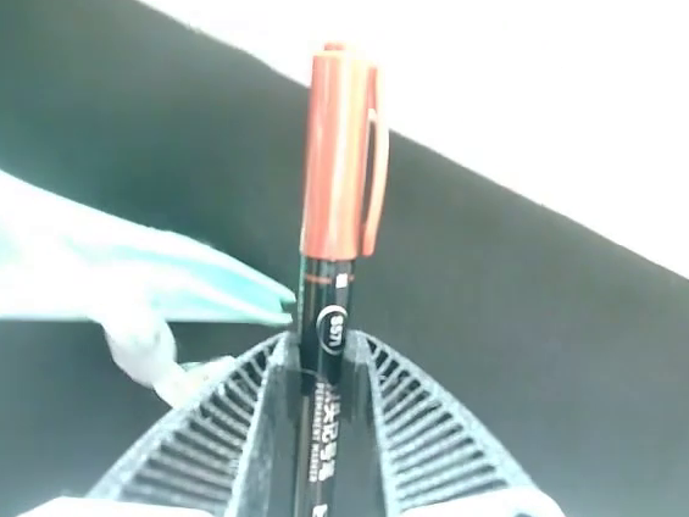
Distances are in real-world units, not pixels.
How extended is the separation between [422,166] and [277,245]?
13.3cm

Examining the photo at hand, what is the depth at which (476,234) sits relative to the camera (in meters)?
0.409

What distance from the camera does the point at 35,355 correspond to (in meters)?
0.336

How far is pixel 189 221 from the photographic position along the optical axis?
38.6 cm

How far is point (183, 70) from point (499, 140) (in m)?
0.245

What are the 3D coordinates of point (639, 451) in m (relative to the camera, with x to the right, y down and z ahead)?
(0.189, 0.124, 0.346)

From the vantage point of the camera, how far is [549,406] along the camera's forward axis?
354mm

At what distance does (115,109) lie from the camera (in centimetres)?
41.6

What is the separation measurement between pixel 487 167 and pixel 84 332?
30.5 centimetres

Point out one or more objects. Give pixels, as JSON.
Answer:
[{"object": "pen", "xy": [340, 155]}, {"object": "pale strip", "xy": [542, 82]}]

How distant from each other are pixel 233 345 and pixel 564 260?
9.74 inches

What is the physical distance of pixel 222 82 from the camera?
1.389ft

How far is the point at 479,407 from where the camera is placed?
34.9cm

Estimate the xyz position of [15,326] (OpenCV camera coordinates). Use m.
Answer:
(-0.201, 0.041, 0.342)

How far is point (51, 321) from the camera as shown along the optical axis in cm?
34.6
